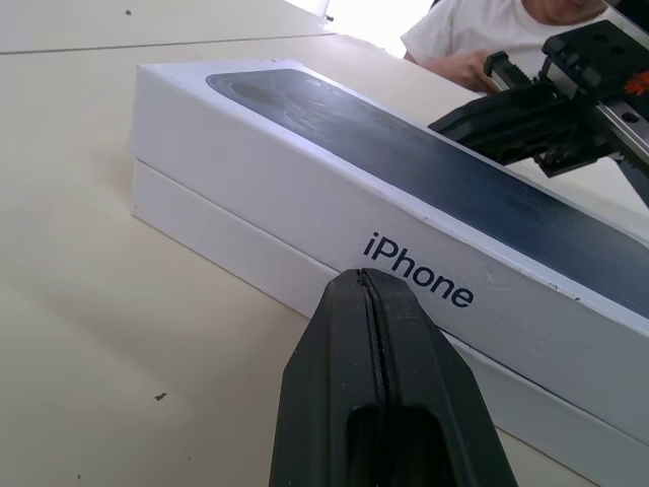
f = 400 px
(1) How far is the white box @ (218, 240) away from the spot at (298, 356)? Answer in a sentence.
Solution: distance from the white box @ (218, 240) to the spot at (298, 356) is roughly 0.054 metres
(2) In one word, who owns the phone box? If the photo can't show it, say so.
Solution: Unknown
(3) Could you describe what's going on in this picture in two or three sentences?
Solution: A white iPhone box lies on a pale tabletop, with the tip of a black gripper in front of it. Behind the box there is another black mechanical device, and a person in a white shirt is partly visible in the background.
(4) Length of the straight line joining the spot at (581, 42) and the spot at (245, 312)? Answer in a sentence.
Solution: The distance from the spot at (581, 42) to the spot at (245, 312) is 0.175 metres.
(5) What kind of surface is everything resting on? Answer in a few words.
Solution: A pale, cream-colored tabletop.
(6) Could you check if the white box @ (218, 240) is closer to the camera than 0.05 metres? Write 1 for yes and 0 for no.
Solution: 0
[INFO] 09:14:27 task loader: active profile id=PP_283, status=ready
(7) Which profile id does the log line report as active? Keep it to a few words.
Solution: PP_283
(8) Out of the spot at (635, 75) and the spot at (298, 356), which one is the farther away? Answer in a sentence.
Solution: Of the spot at (635, 75) and the spot at (298, 356), the more distant from the viewpoint is the spot at (635, 75).
